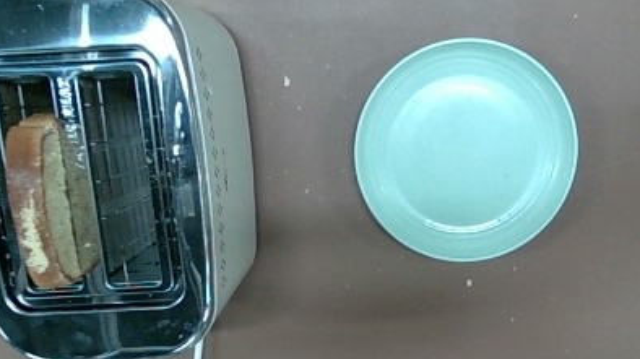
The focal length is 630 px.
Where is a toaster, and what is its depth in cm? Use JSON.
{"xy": [135, 72], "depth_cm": 38.4}
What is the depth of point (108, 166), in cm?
42.4
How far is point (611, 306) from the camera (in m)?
0.622
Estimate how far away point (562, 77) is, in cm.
57.2
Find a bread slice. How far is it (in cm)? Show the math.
Pixel: (49, 179)
Endpoints: (37, 114), (65, 285)
Apparent size = √((65 − 37)² + (285 − 114)²) = 173 px
Actual size ≈ 10.5 cm
Depth = focal length × actual size / apparent size = 630 × 10.5 / 173 = 38.2 cm
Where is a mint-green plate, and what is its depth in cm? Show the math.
Pixel: (468, 137)
Endpoints: (354, 150), (577, 150)
Apparent size = 577 − 354 = 223 px
Actual size ≈ 19.9 cm
Depth = focal length × actual size / apparent size = 630 × 19.9 / 223 = 56.2 cm
